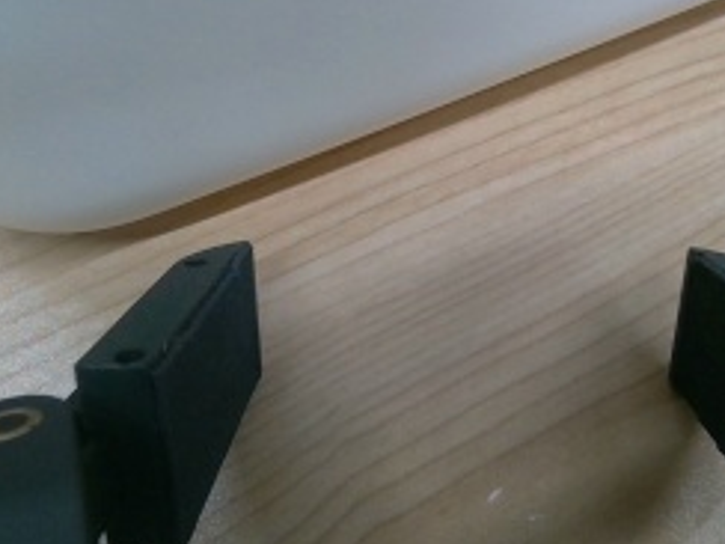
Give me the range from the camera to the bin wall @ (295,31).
9.3 centimetres.

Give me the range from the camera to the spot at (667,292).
11.2 centimetres.

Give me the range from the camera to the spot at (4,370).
11.2 centimetres.

